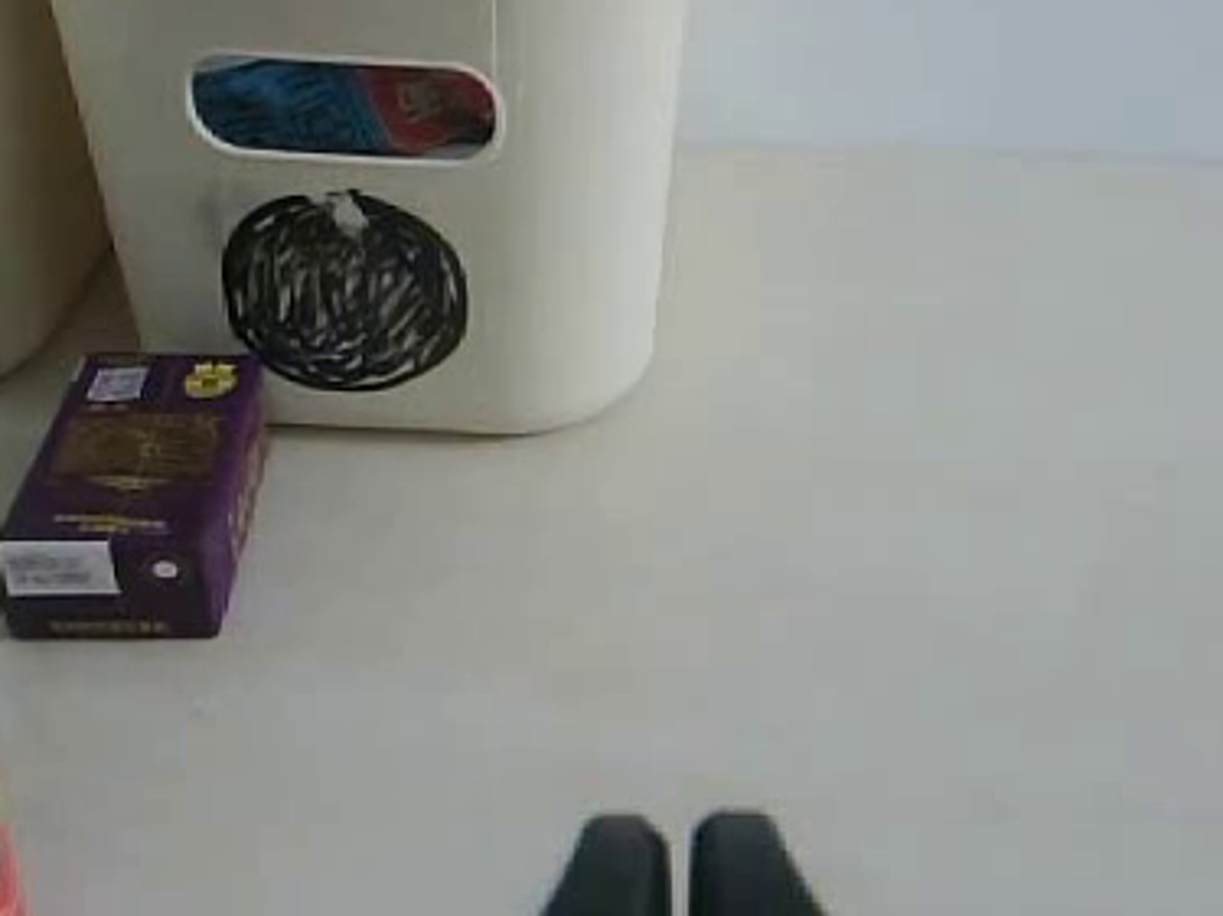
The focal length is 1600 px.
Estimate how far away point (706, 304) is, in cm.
54.6
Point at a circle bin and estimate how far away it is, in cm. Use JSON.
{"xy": [536, 229], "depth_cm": 43.1}
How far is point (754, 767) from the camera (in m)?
0.369
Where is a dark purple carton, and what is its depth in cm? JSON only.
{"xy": [125, 532], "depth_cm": 38.4}
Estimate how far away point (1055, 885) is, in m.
0.343
